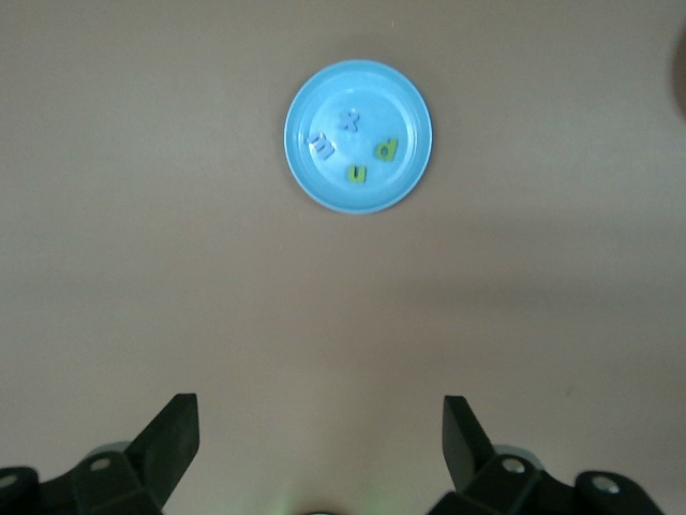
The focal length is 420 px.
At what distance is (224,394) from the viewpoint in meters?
0.669

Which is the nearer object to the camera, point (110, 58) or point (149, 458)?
point (149, 458)

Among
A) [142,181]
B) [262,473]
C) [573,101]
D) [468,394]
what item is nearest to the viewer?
[573,101]

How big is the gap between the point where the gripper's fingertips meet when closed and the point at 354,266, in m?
0.460

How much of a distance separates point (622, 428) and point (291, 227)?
608 millimetres

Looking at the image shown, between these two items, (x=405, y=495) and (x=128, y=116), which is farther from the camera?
(x=405, y=495)

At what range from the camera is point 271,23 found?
1.838 ft

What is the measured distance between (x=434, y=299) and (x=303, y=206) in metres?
0.239

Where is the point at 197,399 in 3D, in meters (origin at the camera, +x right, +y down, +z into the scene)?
(-0.242, 0.224, 0.672)

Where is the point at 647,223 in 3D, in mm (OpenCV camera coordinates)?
(433, -55, 591)

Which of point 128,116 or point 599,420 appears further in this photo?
point 599,420

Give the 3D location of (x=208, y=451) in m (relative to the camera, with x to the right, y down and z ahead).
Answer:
(-0.231, 0.316, 0.690)

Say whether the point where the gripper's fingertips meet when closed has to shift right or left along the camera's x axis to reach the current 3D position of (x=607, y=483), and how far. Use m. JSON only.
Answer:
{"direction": "right", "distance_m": 0.070}

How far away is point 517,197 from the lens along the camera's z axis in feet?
1.941

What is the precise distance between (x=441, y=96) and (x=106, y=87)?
1.547 ft

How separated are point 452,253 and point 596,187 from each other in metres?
0.221

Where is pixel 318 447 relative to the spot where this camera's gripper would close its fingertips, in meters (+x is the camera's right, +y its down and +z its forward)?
(-0.035, 0.243, 0.516)

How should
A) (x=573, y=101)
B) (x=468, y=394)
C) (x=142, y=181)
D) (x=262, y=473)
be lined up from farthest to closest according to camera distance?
(x=262, y=473) > (x=468, y=394) > (x=142, y=181) > (x=573, y=101)

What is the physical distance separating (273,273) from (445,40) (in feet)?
1.324

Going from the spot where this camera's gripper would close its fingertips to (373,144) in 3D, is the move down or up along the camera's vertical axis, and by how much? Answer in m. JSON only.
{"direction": "up", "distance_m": 0.227}

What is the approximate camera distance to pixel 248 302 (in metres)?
0.638

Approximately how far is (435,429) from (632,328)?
0.338 metres

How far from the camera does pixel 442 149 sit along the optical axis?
22.93 inches

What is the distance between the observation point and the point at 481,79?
0.563m

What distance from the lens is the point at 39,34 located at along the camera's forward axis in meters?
0.576

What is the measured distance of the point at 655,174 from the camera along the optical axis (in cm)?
57.8

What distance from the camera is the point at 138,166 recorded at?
23.81 inches
